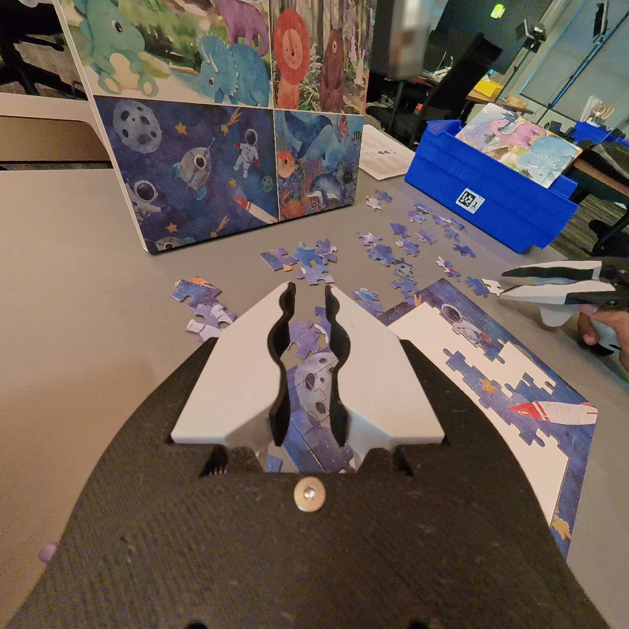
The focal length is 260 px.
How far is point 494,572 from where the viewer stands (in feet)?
0.14

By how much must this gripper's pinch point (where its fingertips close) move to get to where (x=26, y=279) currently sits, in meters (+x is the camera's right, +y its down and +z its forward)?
(-0.208, -0.011, 0.038)

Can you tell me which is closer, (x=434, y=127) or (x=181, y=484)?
(x=181, y=484)

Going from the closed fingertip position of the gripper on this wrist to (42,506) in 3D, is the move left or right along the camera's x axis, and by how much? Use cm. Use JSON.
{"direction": "left", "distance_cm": 13.0}

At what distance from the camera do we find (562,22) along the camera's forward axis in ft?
13.33

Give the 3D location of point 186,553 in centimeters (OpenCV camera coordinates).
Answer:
(-2.1, 3.9, 4.3)

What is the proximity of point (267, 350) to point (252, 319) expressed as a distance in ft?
0.07

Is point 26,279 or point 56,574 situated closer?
point 56,574

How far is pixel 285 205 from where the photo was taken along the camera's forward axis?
1.048 ft

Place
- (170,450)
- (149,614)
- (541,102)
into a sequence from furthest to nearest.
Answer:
(541,102) → (170,450) → (149,614)

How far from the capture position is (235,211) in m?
0.28

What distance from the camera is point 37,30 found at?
1262mm

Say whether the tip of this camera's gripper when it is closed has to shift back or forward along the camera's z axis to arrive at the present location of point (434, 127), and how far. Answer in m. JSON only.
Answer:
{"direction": "forward", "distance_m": 0.338}

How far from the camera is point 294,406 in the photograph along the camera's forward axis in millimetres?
191

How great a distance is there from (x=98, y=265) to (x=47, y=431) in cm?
13.0

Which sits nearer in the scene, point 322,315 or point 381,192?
point 322,315

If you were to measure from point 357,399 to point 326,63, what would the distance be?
0.36 meters

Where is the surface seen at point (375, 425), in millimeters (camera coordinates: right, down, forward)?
(15, 28, 67)

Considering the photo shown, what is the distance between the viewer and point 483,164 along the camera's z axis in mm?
448

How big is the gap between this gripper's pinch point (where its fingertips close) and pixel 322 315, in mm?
102

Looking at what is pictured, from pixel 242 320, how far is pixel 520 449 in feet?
0.86

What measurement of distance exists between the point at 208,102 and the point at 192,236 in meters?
0.11

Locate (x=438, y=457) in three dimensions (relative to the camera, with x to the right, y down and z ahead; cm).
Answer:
(2.8, 3.2, 6.0)

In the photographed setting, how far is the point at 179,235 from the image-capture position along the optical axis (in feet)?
0.80

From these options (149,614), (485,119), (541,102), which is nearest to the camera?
(149,614)

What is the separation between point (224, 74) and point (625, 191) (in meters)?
1.68

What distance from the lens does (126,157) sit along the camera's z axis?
195 millimetres
